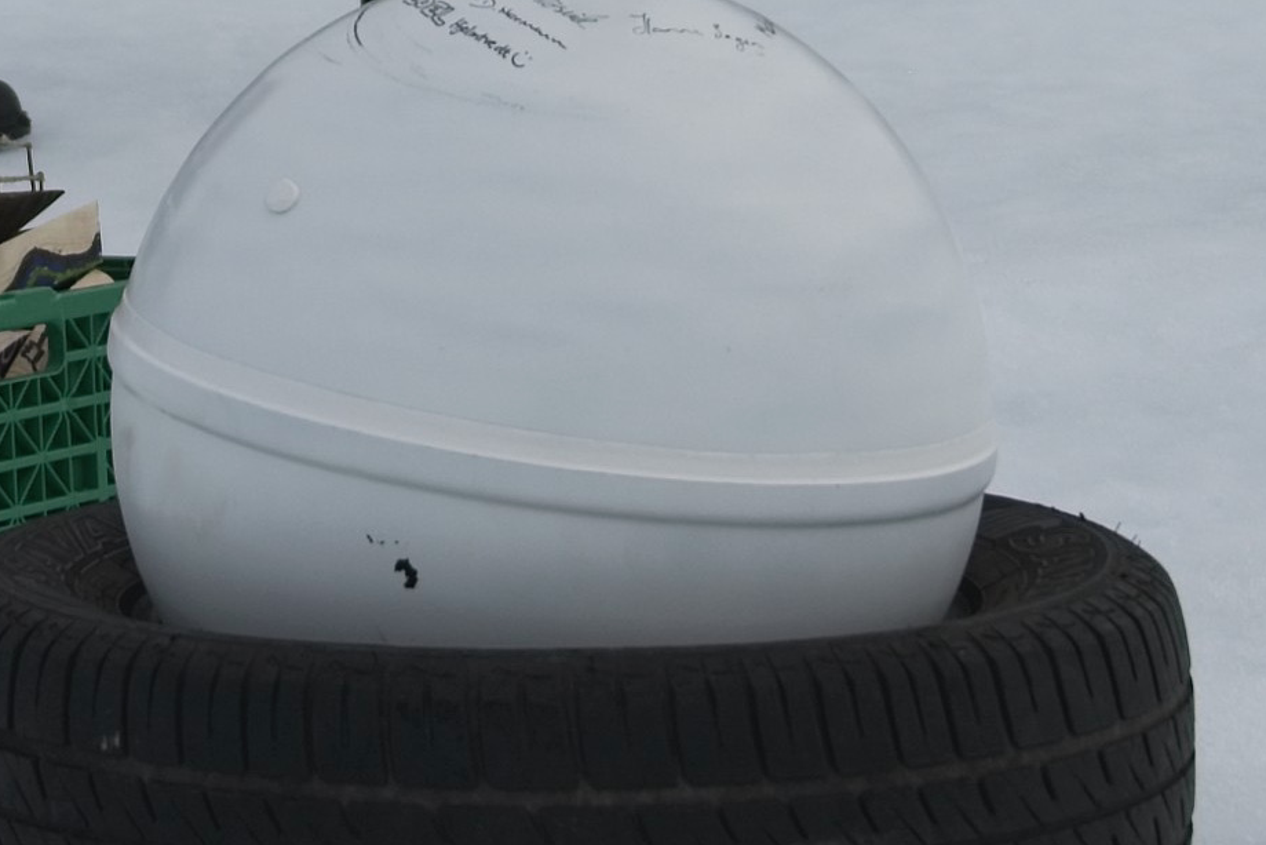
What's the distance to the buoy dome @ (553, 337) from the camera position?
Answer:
5.2 feet
